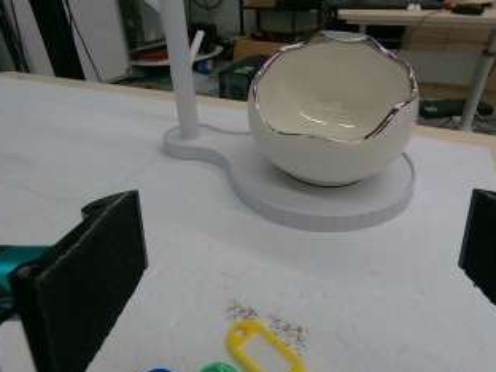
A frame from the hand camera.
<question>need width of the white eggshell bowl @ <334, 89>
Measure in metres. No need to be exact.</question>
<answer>0.12 m, roughly.</answer>
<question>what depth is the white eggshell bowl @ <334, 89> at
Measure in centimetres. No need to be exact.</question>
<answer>Close to 32 cm.</answer>
